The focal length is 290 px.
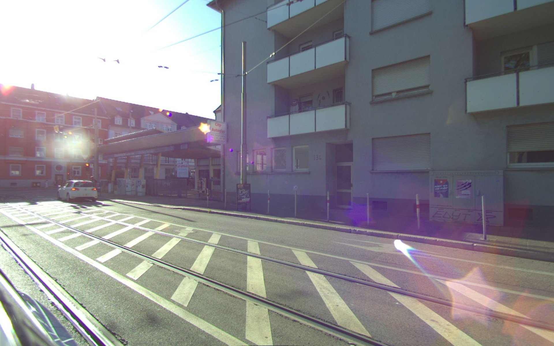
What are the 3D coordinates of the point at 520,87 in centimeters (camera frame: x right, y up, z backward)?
(734, 243, -854)

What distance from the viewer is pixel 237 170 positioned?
17353 mm

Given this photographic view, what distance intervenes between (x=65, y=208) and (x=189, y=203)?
21.2 ft

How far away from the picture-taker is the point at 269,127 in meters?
15.1

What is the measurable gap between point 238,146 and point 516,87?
41.7 feet

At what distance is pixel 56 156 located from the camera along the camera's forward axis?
5818 cm

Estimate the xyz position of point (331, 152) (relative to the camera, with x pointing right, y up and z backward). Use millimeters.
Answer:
(2765, 884, -13581)

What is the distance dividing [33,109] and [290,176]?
205 feet

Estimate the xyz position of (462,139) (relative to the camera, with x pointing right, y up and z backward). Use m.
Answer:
(6.42, 1.08, -9.77)

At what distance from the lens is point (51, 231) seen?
8128mm

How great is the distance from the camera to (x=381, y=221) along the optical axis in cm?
970

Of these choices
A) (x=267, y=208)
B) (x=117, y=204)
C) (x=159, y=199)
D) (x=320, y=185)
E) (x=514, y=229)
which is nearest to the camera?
(x=514, y=229)

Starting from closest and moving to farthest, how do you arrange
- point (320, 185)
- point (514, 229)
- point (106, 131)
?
point (514, 229)
point (320, 185)
point (106, 131)

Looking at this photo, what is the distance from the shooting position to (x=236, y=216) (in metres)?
12.6

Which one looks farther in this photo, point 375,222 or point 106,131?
point 106,131

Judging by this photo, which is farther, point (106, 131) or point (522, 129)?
point (106, 131)

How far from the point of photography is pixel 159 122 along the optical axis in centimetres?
7429

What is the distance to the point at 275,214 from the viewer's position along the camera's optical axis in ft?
39.3

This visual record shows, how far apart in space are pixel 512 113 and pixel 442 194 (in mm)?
3128

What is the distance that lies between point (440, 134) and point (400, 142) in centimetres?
140

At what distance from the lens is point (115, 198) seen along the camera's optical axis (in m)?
23.8

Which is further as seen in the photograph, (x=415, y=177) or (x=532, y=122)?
(x=415, y=177)

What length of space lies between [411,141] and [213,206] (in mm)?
10117
